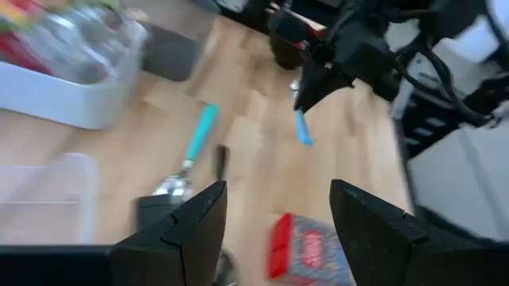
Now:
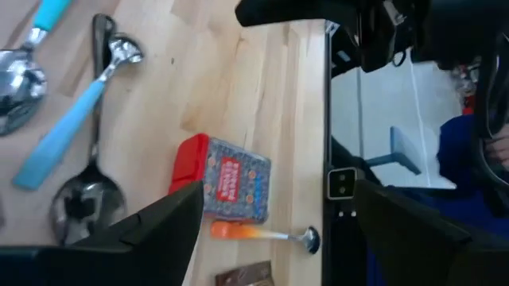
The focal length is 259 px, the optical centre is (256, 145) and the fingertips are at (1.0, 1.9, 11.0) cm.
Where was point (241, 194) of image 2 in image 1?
[325, 261]
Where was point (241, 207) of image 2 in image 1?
[327, 273]
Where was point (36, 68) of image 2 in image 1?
[187, 183]
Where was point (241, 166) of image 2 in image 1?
[323, 237]
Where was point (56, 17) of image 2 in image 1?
[198, 152]
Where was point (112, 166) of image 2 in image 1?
[227, 241]
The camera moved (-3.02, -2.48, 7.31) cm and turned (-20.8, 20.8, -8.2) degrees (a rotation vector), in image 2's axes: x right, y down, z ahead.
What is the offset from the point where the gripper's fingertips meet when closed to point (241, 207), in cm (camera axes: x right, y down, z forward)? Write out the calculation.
Same point in image 1: (327, 273)
Lens distortion: small
With the camera's turn undone = (327, 273) rotated by (20.8, -20.8, 8.2) degrees = (218, 169)
Shift in y = 169 - 207 = -38 px
Pixels from centre = 169 - 145 = 24 px
Depth = (focal length * move down - pixels from centre * move ahead) / shift = (259 * (-2.48) - 24 * 7.31) / (-38) = (-642.32 - 175.44) / (-38) = -817.76 / (-38) = 21.5 cm
Right of the camera = (x - centre x) * depth / focal length = (241 - 256) * 21.5 / 259 = -1.2 cm
Down from the camera = (y - centre y) * depth / focal length = (207 - 145) * 21.5 / 259 = 5.1 cm
Offset = (right, down, depth) - fingertips = (-1.2, 5.1, 21.5) - (1.0, 1.9, 11.0) = (-2.2, 3.2, 10.5) cm
Is that point where the fingertips would close? no
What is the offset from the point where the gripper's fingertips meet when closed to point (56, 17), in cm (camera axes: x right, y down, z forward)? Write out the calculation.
Same point in image 1: (198, 152)
Lens distortion: small, but the shift is too small to rely on once the turn is undone
Depth by eye ~ 19.5 cm
Right of the camera ~ -15.3 cm
Down from the camera ~ -9.8 cm
Offset = (right, down, depth) - fingertips = (-15.3, -9.8, 19.5) - (1.0, 1.9, 11.0) = (-16.3, -11.7, 8.5) cm
Is that point where the fingertips would close? no
